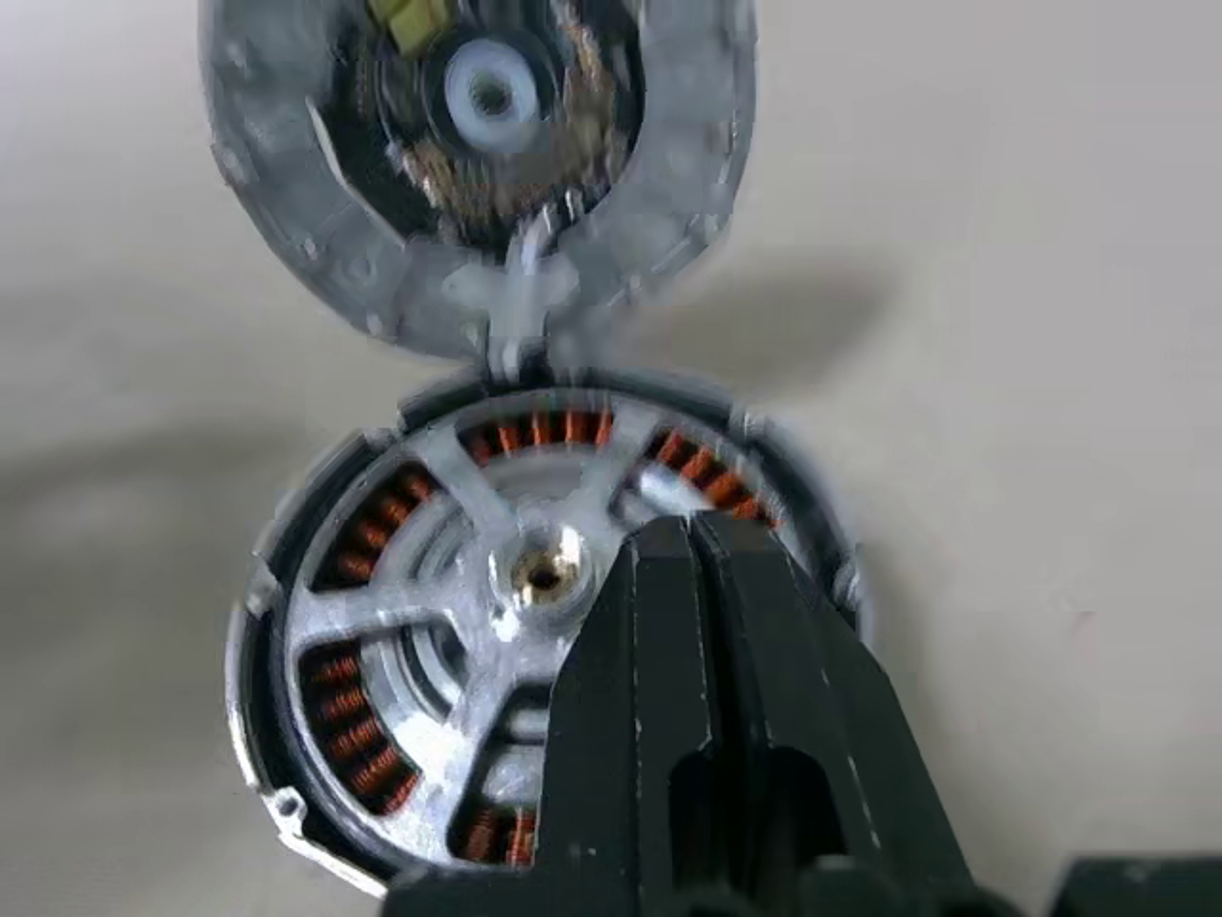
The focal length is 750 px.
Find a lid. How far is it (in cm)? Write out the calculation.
Location: (485, 176)
Edge pixels: (233, 189), (736, 189)
Apparent span = 736 - 233 = 503 px
Real span ~ 8.1 cm
Depth = focal length * real span / apparent span = 750 * 8.1 / 503 = 12.1 cm
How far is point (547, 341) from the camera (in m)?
0.129
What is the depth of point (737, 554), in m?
0.081
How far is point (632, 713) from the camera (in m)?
0.064
